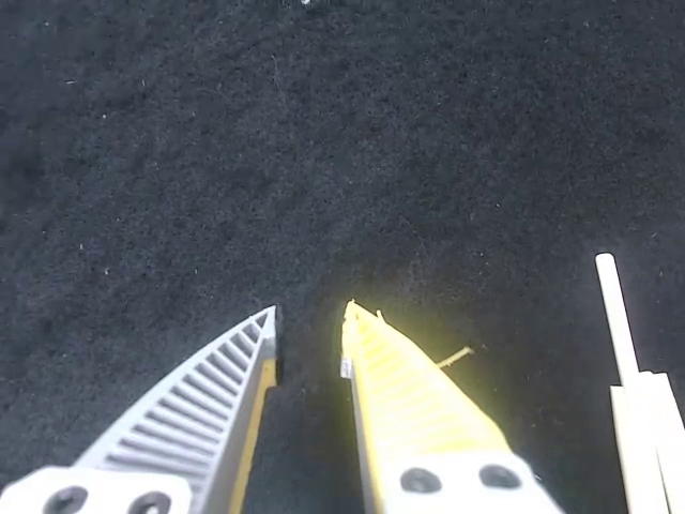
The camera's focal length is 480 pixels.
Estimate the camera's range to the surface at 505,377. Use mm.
176 millimetres.

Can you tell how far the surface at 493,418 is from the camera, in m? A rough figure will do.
0.17 metres from the camera.

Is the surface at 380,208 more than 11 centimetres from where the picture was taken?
yes

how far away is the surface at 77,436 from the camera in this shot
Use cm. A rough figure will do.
15 centimetres from the camera.

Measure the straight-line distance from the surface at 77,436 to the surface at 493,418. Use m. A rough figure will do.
roughly 0.14 metres

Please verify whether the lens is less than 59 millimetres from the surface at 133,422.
no

